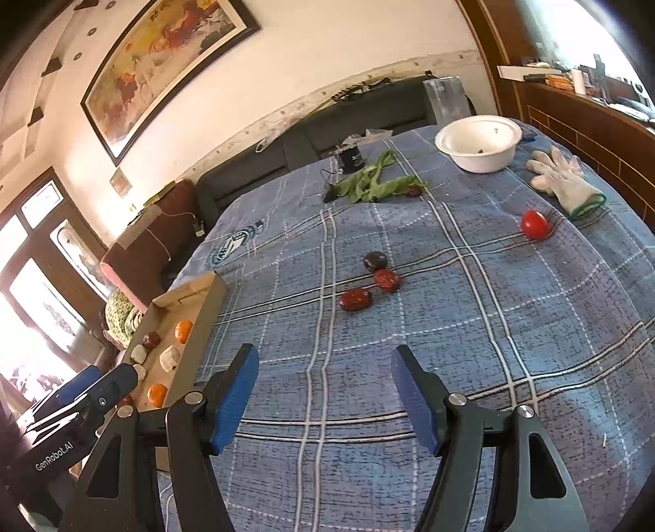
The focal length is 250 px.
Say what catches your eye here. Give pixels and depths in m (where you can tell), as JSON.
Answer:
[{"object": "dark plum", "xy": [375, 260], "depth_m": 0.256}, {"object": "red tomato", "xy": [534, 224], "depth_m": 0.179}, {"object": "white bowl", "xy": [478, 143], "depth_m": 0.325}, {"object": "white glove", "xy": [565, 179]}]

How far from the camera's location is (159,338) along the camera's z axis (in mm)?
364

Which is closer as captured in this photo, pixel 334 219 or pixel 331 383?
pixel 331 383

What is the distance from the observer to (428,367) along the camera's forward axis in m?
0.166

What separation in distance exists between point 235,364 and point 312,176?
22.86 inches

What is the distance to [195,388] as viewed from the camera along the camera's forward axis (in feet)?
0.833

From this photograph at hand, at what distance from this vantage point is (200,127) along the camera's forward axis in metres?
1.412

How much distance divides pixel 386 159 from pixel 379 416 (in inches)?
17.90

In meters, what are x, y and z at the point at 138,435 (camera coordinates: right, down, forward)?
(-0.058, 0.048, 0.051)

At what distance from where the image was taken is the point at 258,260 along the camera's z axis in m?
0.390

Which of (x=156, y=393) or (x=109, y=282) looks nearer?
(x=156, y=393)

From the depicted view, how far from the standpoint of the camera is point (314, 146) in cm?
121.4

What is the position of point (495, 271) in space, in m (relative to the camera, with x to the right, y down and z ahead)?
(0.157, -0.010, 0.192)

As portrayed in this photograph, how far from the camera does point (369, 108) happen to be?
1.054 m

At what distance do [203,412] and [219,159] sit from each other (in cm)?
194.4

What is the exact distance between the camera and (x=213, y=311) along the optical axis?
1.095 feet

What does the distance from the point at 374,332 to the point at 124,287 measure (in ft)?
5.372

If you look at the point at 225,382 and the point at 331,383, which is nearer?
the point at 225,382
